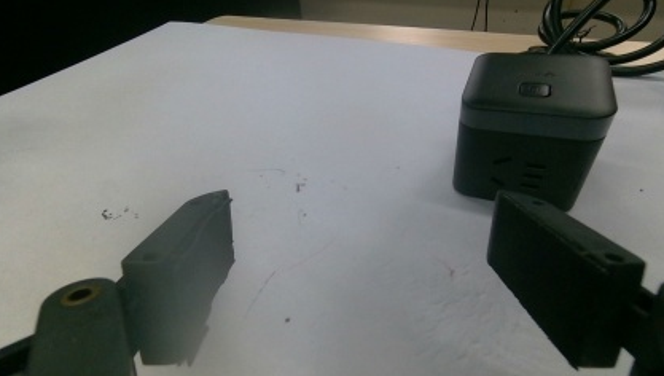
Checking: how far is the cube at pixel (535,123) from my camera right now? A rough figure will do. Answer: approximately 15 cm
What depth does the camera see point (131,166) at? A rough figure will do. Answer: approximately 27 cm
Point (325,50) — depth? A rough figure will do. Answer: approximately 37 cm
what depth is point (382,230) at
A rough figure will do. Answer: approximately 18 cm
